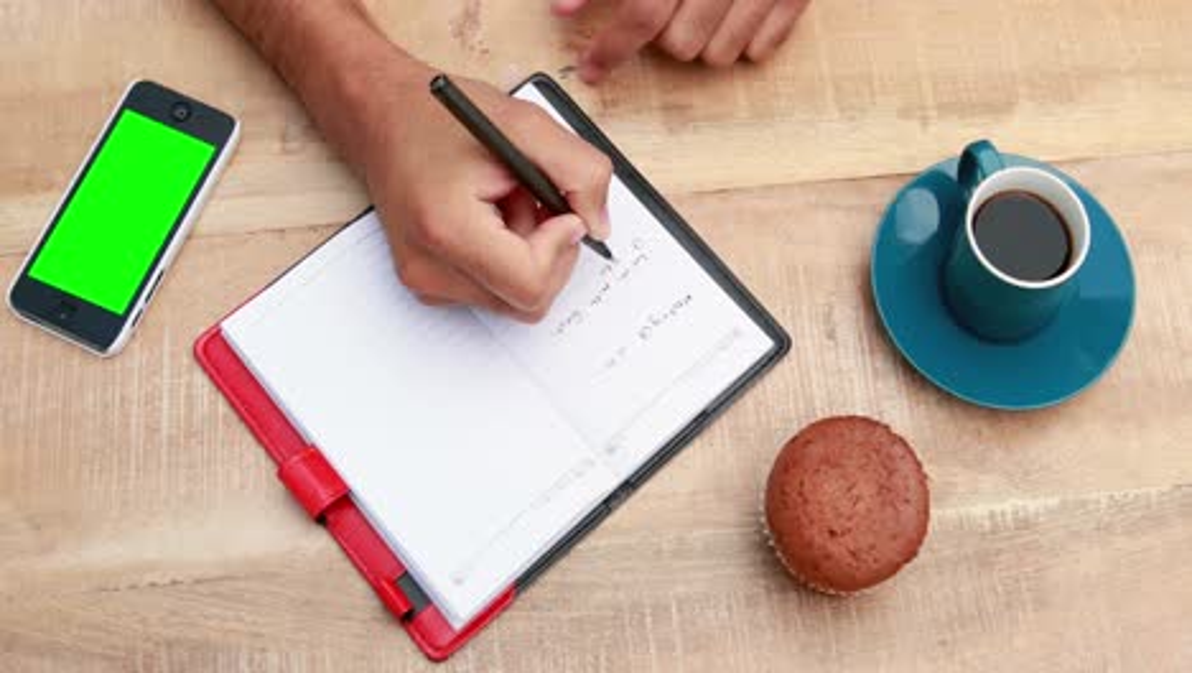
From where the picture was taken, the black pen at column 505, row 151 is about 0.782 m away.
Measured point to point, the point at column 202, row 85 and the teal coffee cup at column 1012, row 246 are 0.403 m apart.
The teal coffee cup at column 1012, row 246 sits 0.808 m from the camera.
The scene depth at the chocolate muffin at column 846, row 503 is 0.772 m.
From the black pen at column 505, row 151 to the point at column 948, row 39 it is 0.260 m.
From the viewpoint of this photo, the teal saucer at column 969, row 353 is 0.837 m away.
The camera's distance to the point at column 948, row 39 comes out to 0.901 m.
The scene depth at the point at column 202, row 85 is 0.882 m.
